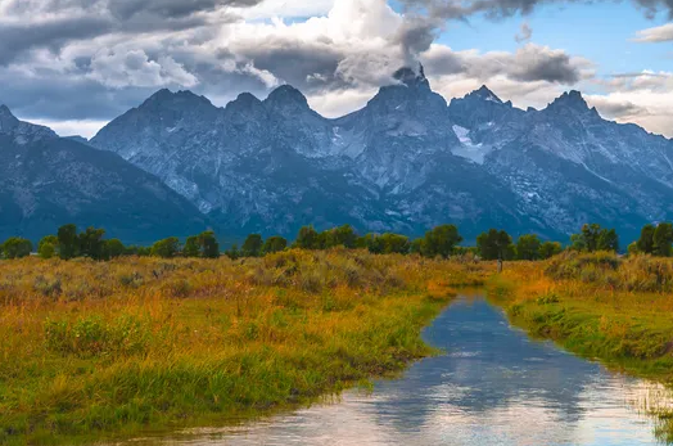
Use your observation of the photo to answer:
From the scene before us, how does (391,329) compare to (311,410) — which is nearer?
(311,410)

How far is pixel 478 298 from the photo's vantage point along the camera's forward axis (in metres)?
68.5

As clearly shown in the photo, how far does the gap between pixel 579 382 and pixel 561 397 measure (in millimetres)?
3073

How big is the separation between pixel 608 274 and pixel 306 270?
23.4m

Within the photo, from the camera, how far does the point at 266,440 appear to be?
1845cm

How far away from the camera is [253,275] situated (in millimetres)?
51111

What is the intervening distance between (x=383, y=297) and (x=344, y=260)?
41.0ft

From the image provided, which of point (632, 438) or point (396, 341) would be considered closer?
point (632, 438)

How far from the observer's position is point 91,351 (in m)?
24.1

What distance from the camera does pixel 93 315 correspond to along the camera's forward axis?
27.9 meters

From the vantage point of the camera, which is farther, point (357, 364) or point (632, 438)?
point (357, 364)

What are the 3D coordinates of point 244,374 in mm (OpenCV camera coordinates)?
(-2594, 4281, 23509)

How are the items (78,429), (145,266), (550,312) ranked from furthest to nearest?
(145,266) > (550,312) > (78,429)

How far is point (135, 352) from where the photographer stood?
24172 mm

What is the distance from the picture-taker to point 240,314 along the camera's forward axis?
36.6 meters

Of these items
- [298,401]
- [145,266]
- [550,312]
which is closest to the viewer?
[298,401]

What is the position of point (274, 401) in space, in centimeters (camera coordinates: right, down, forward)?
(-170, 487, 2271)

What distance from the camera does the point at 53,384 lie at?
19890 mm

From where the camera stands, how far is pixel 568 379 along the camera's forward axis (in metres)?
27.5

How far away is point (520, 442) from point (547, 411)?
12.9 ft

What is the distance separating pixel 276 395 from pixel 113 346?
5.06m

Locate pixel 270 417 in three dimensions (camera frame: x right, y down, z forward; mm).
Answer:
(-1675, 4911, 21087)

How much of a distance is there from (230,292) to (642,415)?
2544cm
